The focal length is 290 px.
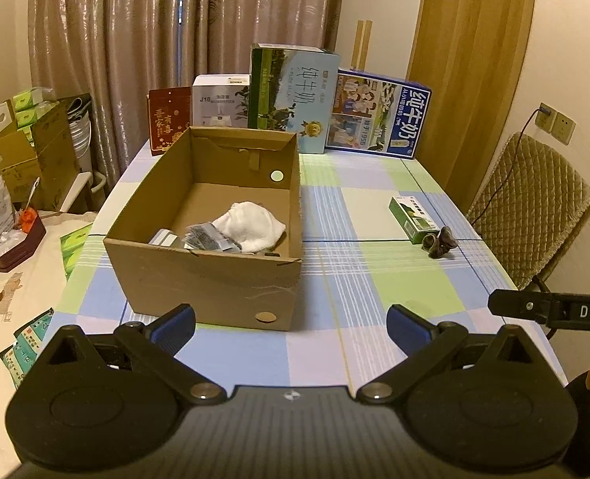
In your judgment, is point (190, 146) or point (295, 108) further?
point (295, 108)

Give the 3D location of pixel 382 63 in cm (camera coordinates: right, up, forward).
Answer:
(31.3, 62.7, 87.7)

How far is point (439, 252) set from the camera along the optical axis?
495 mm

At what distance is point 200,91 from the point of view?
0.589m

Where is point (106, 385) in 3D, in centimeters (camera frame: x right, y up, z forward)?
(-4.5, -3.5, 5.3)

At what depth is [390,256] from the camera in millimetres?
496

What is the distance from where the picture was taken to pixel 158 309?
1.093 feet

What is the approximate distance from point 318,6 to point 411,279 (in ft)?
4.816

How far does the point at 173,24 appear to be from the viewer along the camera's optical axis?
3.577 feet

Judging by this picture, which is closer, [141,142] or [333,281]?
[333,281]

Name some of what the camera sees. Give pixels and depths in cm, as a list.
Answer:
- quilted chair [530, 210]: 75.0 cm
- white cloth [252, 226]: 44.7 cm
- small green carton [412, 218]: 53.3 cm
- white box [218, 104]: 62.0 cm
- silvery packet [205, 237]: 39.6 cm
- open cardboard box [205, 277]: 29.0 cm

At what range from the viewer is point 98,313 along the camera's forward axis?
0.331 metres

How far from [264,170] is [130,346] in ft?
1.729

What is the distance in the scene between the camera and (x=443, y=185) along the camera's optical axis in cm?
104.2

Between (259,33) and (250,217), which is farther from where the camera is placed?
(259,33)

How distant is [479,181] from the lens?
1.051m

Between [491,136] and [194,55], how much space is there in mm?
1461

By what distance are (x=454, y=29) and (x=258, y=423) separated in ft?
3.369
